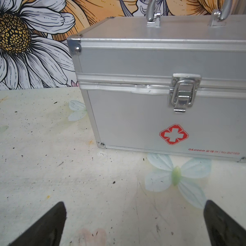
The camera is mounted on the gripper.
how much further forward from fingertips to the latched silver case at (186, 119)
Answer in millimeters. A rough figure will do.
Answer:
about 97 mm
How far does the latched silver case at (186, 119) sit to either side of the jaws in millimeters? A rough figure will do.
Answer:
right: 64 mm
